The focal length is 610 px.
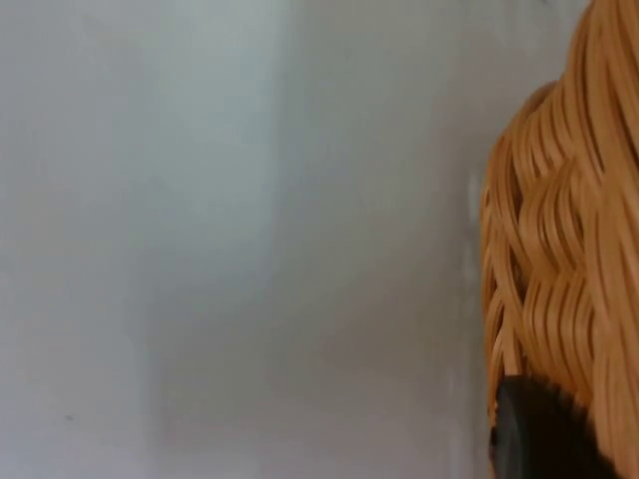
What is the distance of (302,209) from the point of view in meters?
0.136

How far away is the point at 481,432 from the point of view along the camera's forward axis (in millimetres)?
157

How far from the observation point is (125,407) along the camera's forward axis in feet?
0.407

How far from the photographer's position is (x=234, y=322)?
0.130 m

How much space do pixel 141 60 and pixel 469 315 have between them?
0.317 ft

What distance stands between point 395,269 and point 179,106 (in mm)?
61

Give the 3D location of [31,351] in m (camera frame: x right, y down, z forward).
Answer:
(-0.055, 0.019, 0.117)

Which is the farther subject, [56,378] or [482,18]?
[482,18]

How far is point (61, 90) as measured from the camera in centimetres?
11.7

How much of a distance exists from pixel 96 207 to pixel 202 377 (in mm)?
41

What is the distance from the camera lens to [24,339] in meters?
0.116

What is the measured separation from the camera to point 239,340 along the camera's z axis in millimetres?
130

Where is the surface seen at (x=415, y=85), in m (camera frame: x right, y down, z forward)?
(0.022, -0.040, 0.147)

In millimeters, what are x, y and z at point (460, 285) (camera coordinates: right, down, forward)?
(34, 9, 154)

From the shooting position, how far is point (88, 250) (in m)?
0.119

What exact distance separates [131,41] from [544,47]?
10.5cm

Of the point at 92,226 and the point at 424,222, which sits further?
the point at 424,222

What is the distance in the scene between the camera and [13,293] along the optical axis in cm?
11.4

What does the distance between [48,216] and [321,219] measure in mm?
56

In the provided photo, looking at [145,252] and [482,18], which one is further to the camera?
[482,18]
